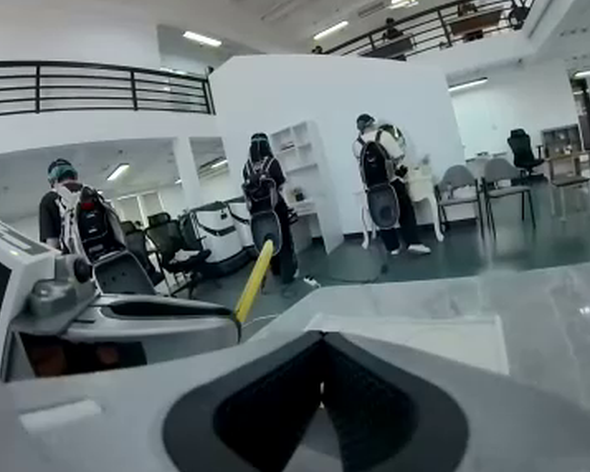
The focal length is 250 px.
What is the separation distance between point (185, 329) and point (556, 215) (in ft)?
11.452

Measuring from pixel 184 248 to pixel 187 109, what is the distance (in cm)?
255.3

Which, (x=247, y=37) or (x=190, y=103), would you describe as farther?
(x=247, y=37)

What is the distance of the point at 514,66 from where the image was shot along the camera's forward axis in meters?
2.929

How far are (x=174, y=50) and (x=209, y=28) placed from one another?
88.1 centimetres

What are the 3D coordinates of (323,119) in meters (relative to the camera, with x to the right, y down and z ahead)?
(0.375, -1.656, 3.297)

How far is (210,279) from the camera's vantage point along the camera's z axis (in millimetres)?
3491

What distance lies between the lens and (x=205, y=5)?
407.1cm

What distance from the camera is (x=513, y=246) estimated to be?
180.6 centimetres

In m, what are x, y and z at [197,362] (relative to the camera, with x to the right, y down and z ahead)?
(-0.033, 0.042, 0.078)

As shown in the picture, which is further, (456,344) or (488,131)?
(488,131)

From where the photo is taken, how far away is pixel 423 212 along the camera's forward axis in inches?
108.82

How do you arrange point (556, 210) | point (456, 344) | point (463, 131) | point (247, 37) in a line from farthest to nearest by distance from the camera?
point (247, 37), point (463, 131), point (556, 210), point (456, 344)

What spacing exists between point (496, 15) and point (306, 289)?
17.373 ft

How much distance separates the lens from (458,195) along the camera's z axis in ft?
8.090

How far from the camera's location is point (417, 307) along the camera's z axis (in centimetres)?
43.5

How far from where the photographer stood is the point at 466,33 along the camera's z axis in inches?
115.98
